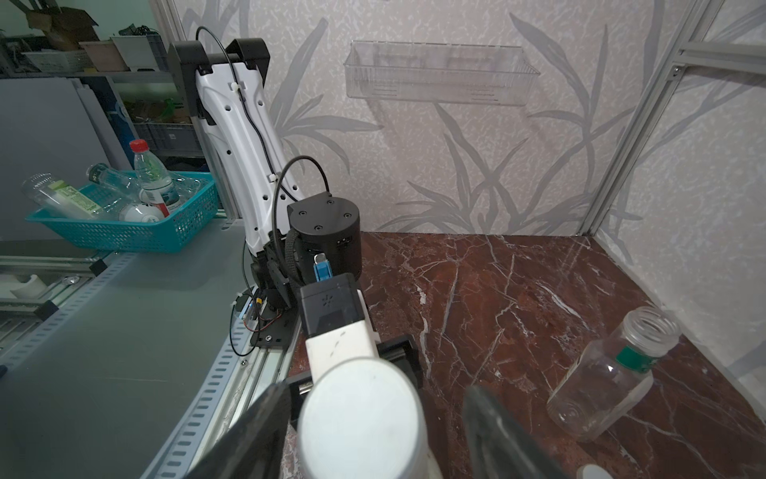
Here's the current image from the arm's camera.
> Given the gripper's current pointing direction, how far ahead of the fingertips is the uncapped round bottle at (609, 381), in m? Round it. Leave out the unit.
0.15
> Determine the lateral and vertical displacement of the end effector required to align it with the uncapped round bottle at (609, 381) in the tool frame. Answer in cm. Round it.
right: 27, then down: 18
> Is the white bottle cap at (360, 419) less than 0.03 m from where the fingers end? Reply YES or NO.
YES.
